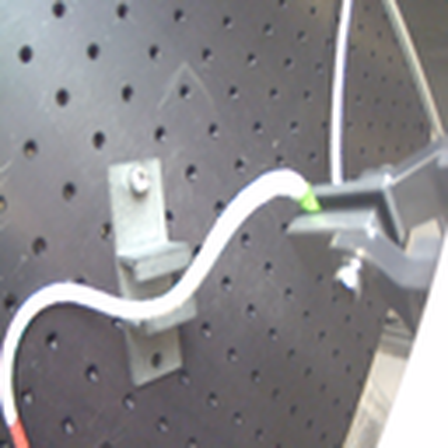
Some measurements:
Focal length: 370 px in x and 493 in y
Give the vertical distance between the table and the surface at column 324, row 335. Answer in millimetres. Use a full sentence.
Relative to the table, the height of the surface at column 324, row 335 is 0 mm.
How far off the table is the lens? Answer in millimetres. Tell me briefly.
The lens's height over the table is 180 mm.
